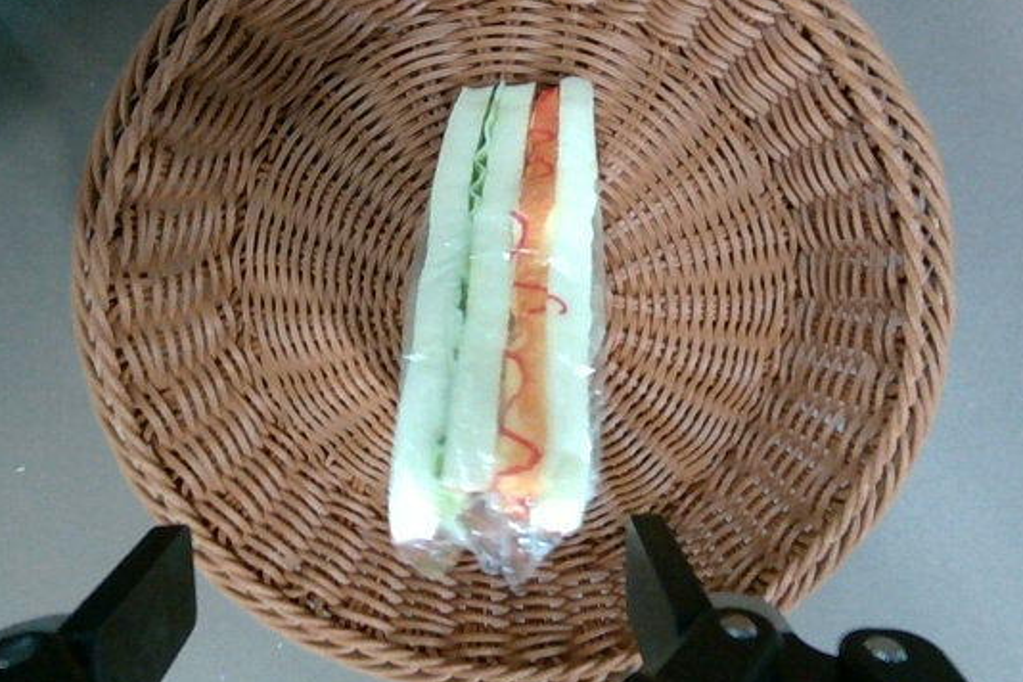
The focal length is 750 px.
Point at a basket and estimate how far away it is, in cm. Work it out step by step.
Location: (776, 205)
Endpoints: (114, 444), (905, 92)
Span in the image = √((905 - 114)² + (444 - 92)²) = 866 px
True span ≈ 28.9 cm
Distance from the camera = focal length × true span / span in the image = 750 × 28.9 / 866 = 25.0 cm
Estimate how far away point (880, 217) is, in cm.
24.3
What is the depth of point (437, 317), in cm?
20.4
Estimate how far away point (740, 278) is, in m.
0.28
